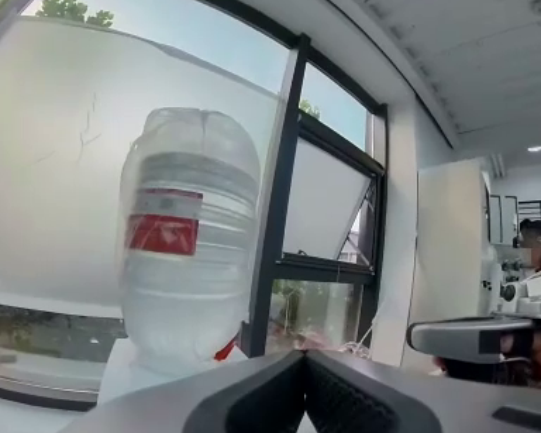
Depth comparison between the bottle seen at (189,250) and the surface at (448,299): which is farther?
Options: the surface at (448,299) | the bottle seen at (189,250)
the surface at (448,299)
